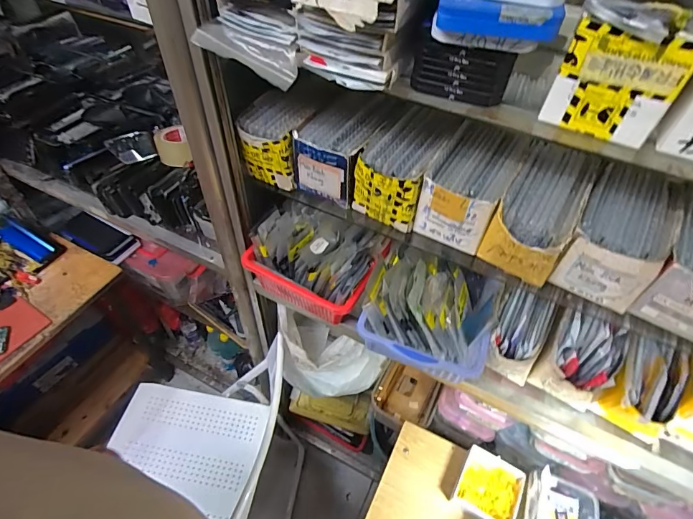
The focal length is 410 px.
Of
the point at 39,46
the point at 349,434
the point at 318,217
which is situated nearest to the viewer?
the point at 318,217

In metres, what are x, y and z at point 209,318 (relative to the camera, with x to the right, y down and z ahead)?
(-0.364, 0.157, 1.079)

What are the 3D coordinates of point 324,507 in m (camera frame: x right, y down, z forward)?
(-0.070, 0.796, 1.302)

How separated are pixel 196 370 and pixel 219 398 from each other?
15.16 inches

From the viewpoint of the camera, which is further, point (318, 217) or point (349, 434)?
point (349, 434)

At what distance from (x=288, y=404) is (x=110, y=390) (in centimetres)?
63.1

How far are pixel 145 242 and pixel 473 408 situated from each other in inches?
36.07

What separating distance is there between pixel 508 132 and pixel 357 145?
0.21m

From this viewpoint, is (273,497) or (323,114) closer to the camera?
(323,114)

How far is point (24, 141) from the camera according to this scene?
876 millimetres

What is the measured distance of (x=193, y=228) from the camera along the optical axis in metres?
0.82

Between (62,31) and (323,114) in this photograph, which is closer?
(323,114)

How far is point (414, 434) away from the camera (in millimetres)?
803

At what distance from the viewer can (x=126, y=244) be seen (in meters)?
1.07

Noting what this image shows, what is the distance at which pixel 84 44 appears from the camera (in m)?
1.01

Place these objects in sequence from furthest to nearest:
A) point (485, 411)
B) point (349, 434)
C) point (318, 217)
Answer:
point (349, 434), point (485, 411), point (318, 217)

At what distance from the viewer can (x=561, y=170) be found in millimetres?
520

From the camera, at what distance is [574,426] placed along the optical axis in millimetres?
600

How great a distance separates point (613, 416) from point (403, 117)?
20.94 inches

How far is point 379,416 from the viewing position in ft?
3.07

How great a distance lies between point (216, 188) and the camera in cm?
62.2

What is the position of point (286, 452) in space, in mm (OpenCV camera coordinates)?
(-238, 769, 1612)

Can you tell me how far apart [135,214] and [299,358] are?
1.460ft
